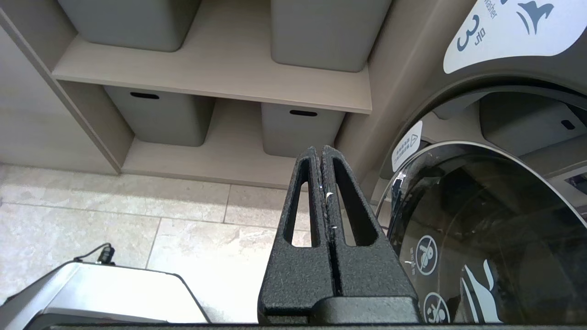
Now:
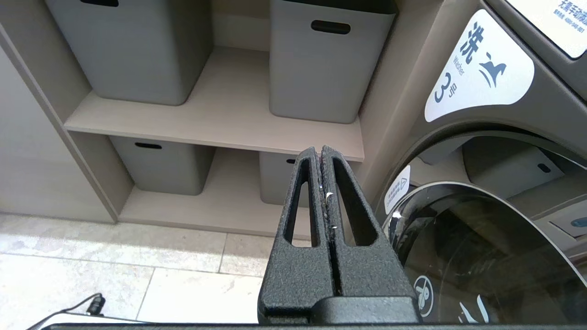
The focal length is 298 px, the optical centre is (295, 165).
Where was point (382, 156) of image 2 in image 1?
[391, 109]
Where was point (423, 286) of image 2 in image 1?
[428, 246]
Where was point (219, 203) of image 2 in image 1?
[221, 154]
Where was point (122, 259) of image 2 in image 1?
[128, 210]
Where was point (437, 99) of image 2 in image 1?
[460, 47]
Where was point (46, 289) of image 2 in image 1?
[59, 237]
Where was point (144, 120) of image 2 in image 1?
[137, 68]
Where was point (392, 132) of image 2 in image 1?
[404, 82]
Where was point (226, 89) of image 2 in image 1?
[224, 33]
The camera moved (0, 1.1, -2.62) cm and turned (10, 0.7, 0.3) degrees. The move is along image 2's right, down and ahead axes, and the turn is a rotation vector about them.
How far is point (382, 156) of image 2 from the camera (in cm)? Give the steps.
In image 1: (391, 109)
Lens distortion: small
Without the rotation = (391, 109) rotated by (-10, -0.7, -0.3) degrees = (385, 161)
Shift in y = 161 − 156 = 5 px, too small to triangulate
Depth by eye ≈ 63.9 cm
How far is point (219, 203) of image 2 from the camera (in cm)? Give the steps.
In image 1: (221, 154)
Lens distortion: small
Without the rotation = (221, 154) rotated by (-10, -0.7, -0.3) degrees = (217, 207)
Shift in y = 207 − 203 = 4 px, too small to triangulate
Depth by eye ≈ 105.9 cm
